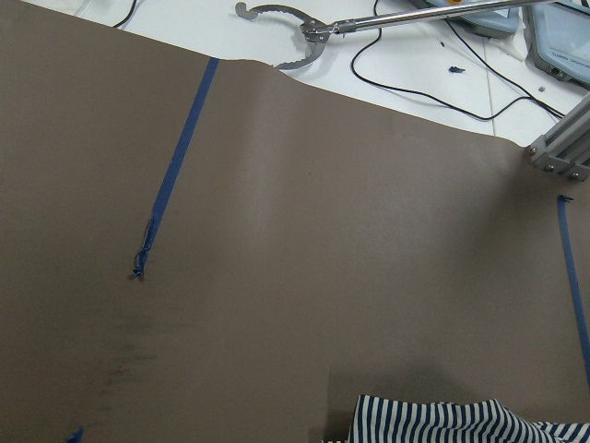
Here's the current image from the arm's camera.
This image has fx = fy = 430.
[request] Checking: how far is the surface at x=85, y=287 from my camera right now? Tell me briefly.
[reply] About 31 centimeters from the camera.
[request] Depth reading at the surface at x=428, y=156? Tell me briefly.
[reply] 45 centimeters or so.
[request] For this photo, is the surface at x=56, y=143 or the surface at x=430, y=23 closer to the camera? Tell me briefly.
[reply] The surface at x=56, y=143, it seems.
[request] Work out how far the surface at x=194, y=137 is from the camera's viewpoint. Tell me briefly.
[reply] About 40 centimeters.
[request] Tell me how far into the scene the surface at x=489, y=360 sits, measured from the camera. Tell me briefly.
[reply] 36 centimeters or so.
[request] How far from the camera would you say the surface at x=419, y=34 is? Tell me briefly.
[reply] Looks like 73 centimeters.
